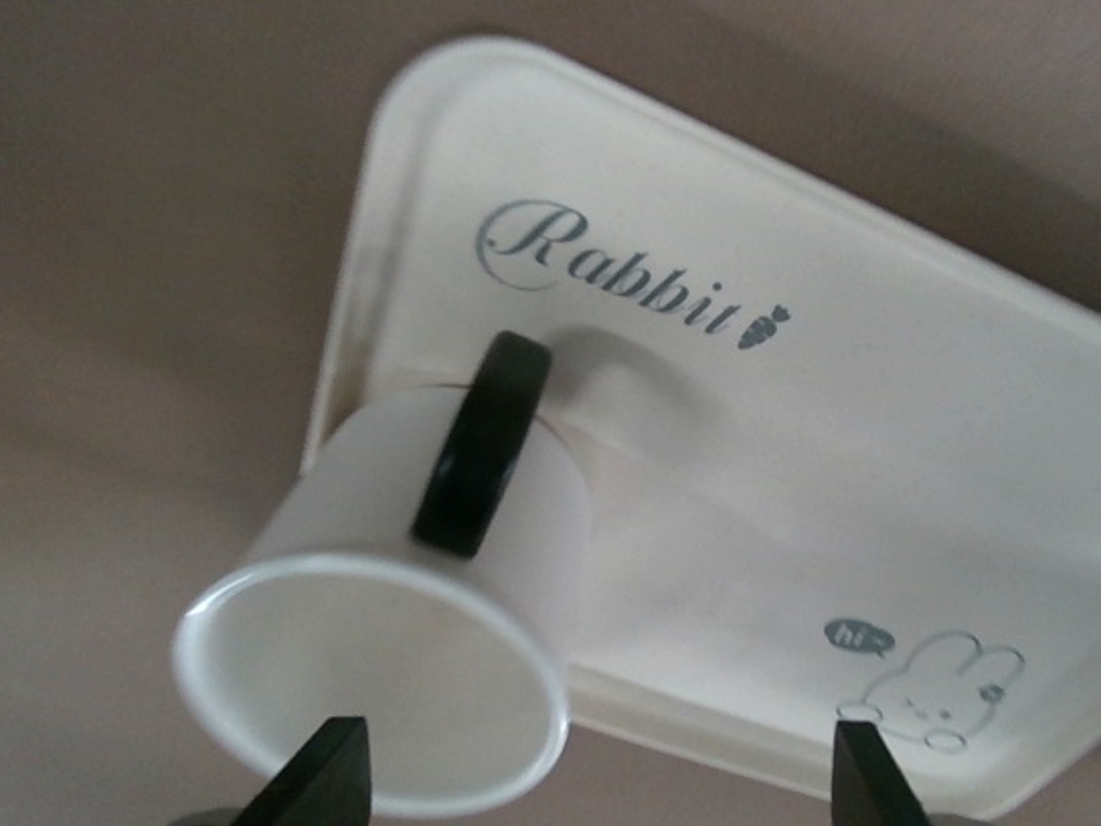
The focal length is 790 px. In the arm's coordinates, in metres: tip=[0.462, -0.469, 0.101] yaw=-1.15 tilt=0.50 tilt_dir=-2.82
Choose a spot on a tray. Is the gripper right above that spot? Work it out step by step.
Tray: pixel (911, 497)
Spot straight below the gripper: (633, 475)
Offset right in the picture ~ 0.090 m
Offset up in the picture ~ -0.007 m
Picture right, in the arm's axes = (cos(yaw), sin(yaw)) = (cos(-1.15), sin(-1.15)) = (0.408, -0.913)
Picture up, in the arm's axes = (-sin(yaw), cos(yaw)) = (0.913, 0.408)
Move = offset right * picture right + offset up * picture up = 0.090 * (0.408, -0.913) + (-0.007) * (0.913, 0.408) = (0.030, -0.085) m
Goal = tip + move = (0.462, -0.469) + (0.030, -0.085) = (0.492, -0.554) m
Distance to move = sqrt(0.030**2 + (-0.085)**2) = 0.090 m
Lined up (within 0.02 m)? 0.090 >= 0.02, so no
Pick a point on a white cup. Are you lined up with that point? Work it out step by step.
White cup: pixel (290, 634)
Spot straight below the gripper: (633, 475)
Offset right in the picture ~ -0.091 m
Offset up in the picture ~ -0.012 m
Picture right, in the arm's axes = (cos(yaw), sin(yaw)) = (cos(-1.15), sin(-1.15)) = (0.408, -0.913)
Picture up, in the arm's axes = (-sin(yaw), cos(yaw)) = (0.913, 0.408)
Move = offset right * picture right + offset up * picture up = -0.091 * (0.408, -0.913) + (-0.012) * (0.913, 0.408) = (-0.048, 0.078) m
Goal = tip + move = (0.462, -0.469) + (-0.048, 0.078) = (0.414, -0.391) m
Distance to move = sqrt((-0.048)**2 + 0.078**2) = 0.092 m
Lined up (within 0.02 m)? 0.092 >= 0.02, so no
